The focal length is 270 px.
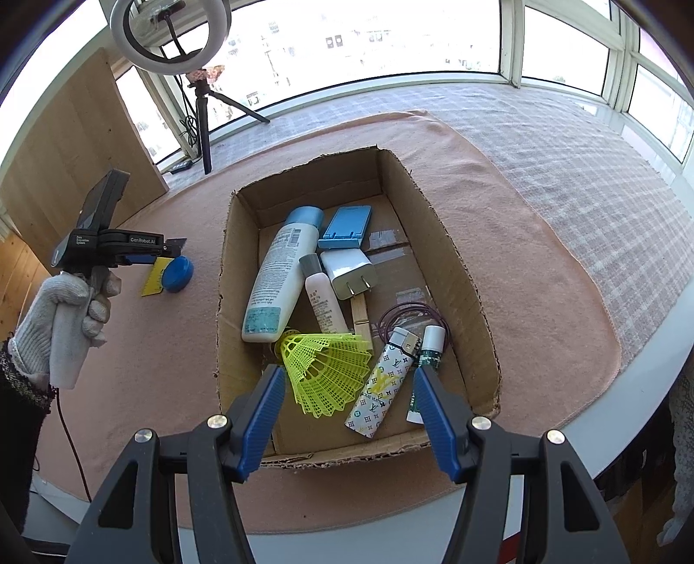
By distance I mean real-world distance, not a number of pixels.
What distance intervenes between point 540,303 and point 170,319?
1.293 ft

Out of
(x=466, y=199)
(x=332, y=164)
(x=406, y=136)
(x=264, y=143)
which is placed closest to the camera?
(x=332, y=164)

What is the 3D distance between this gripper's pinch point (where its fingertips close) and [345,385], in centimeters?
5.2

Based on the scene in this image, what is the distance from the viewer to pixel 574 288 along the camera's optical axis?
0.199 meters

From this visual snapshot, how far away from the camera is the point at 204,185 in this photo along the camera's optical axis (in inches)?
15.44

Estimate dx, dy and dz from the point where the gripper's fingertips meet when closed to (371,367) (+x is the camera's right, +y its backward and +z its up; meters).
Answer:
(0.016, -0.060, -0.011)

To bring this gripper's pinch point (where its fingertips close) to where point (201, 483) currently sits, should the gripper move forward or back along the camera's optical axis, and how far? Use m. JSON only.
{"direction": "back", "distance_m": 0.082}

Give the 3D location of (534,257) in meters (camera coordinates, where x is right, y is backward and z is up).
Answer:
(0.189, -0.223, 0.045)

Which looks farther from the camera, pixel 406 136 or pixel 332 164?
pixel 406 136

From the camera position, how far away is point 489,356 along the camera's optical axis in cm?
13.7

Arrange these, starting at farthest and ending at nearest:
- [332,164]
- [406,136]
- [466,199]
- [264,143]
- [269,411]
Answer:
[264,143] > [406,136] > [466,199] > [332,164] > [269,411]

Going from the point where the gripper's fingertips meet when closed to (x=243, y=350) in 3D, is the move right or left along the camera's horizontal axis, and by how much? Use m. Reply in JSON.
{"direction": "left", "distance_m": 0.080}

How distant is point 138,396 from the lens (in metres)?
0.228

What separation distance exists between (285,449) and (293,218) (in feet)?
0.667

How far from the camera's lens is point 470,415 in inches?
2.97

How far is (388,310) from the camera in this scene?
214 millimetres

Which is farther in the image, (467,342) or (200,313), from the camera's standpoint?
(200,313)

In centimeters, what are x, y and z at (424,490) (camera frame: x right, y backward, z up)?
(5.5, -15.4, -13.6)

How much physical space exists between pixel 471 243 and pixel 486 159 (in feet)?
0.543

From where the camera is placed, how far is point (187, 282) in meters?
0.284

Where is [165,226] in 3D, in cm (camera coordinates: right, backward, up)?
(-31.0, -36.3, 12.8)

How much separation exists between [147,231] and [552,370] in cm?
60.1

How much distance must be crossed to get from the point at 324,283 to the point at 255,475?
169 millimetres

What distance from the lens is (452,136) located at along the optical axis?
333mm

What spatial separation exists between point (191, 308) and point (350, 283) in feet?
0.626

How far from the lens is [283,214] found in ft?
0.928
